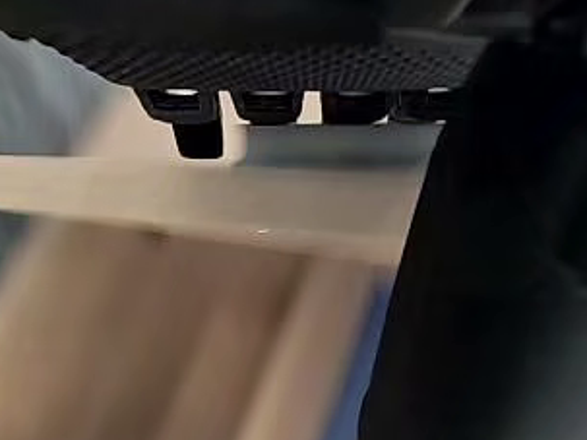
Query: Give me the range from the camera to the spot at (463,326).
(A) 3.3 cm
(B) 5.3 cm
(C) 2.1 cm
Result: (B) 5.3 cm
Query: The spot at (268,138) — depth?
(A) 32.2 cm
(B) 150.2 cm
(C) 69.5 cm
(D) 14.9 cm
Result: (D) 14.9 cm
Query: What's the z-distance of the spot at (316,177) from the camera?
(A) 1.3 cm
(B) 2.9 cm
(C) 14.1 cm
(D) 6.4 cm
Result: (C) 14.1 cm
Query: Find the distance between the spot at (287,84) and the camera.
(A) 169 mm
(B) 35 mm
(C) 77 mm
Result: (C) 77 mm
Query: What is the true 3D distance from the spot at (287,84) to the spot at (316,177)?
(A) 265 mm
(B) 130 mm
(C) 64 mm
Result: (C) 64 mm
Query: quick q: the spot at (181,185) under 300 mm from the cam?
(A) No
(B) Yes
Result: (B) Yes
